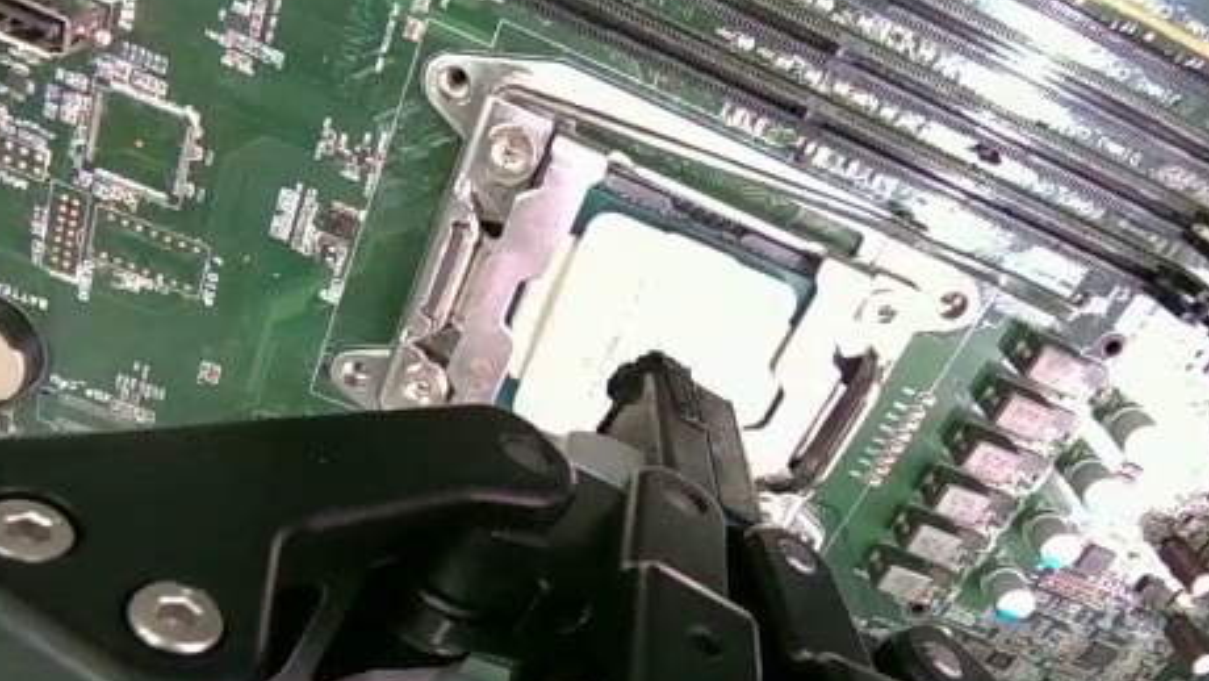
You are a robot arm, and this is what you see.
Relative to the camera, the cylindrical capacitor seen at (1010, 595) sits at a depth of 0.213 metres.
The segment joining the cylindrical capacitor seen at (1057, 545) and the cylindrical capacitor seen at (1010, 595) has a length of 0.014 metres.
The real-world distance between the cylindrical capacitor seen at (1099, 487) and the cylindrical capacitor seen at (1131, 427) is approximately 0.013 metres.
